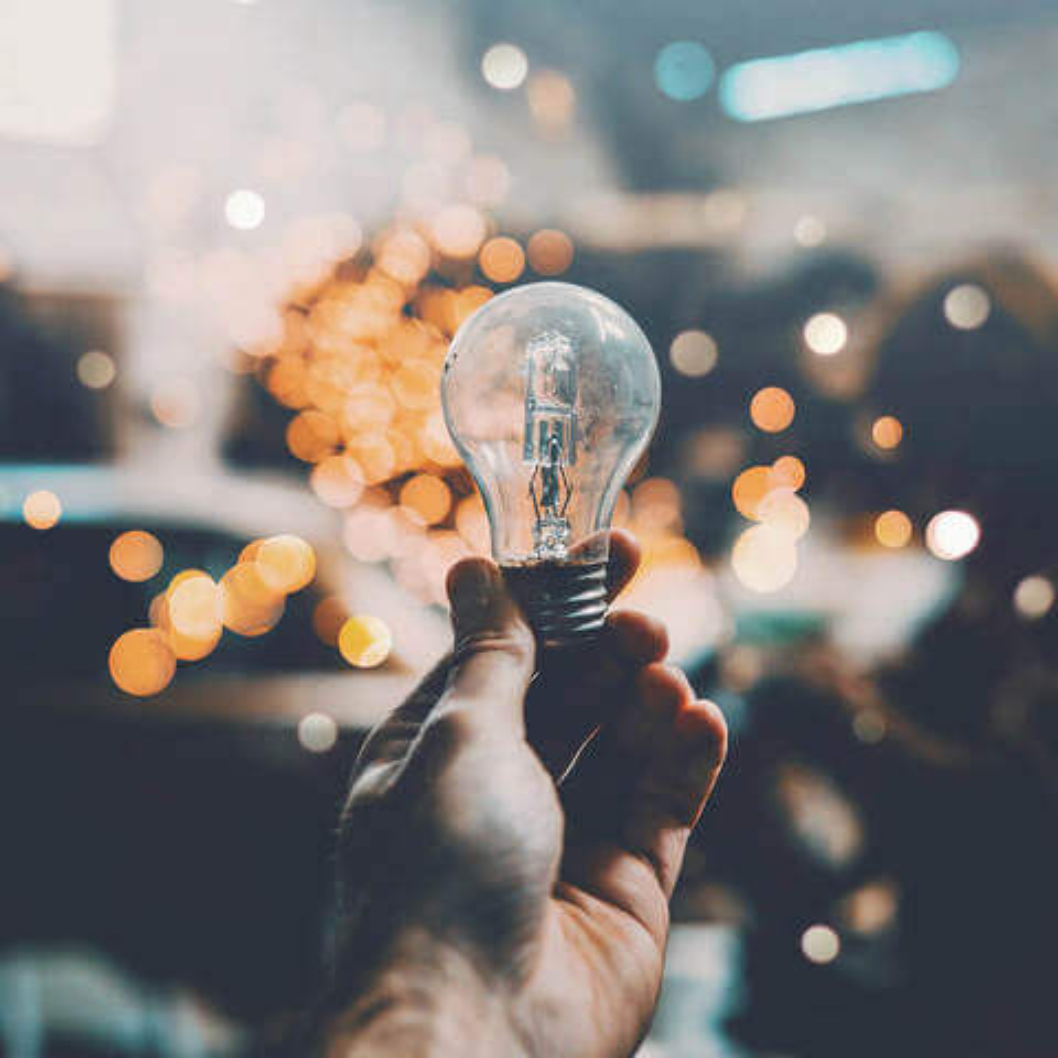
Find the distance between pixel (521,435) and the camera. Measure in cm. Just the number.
39.6
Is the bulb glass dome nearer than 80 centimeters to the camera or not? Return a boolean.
true
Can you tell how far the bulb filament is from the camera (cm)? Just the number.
39.8
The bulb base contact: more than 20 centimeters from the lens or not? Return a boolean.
true
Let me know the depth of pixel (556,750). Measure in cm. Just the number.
40.3
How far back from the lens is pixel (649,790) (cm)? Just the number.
42.4
